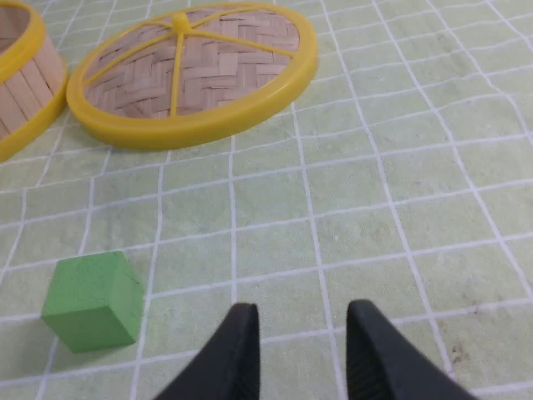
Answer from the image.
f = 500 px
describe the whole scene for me A green block sits on a pale tiled surface with light grout lines, off to the left. Behind it at the top left are a round woven lid with a thick yellow rim and part of a matching woven container. Two dark gripper fingers poke in from the bottom edge.
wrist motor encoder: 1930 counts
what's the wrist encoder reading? 1930 counts
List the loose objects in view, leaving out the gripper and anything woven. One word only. block
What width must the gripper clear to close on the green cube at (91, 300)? 4.8 cm.
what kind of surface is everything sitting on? pale greenish tiled floor
